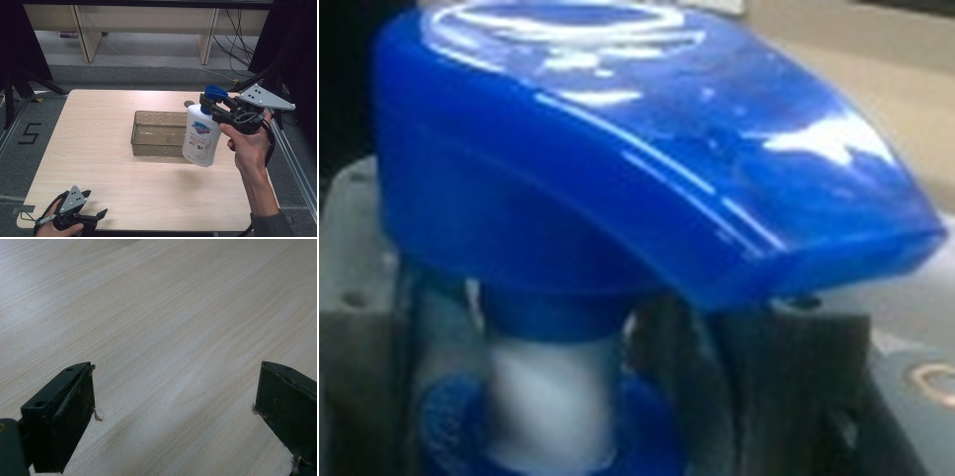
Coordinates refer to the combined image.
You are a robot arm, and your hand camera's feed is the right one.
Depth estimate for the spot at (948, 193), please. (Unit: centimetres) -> The distance between the lens and the spot at (948, 193) is 160.0 cm.
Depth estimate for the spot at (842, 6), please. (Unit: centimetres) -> The distance between the lens and the spot at (842, 6) is 155.2 cm.
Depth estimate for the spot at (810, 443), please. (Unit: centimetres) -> The distance between the lens and the spot at (810, 443) is 8.1 cm.
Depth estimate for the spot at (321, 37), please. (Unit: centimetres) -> The distance between the lens and the spot at (321, 37) is 152.3 cm.
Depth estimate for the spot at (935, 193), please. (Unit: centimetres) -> The distance between the lens and the spot at (935, 193) is 161.3 cm.
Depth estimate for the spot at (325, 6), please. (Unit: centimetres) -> The distance between the lens and the spot at (325, 6) is 148.6 cm.
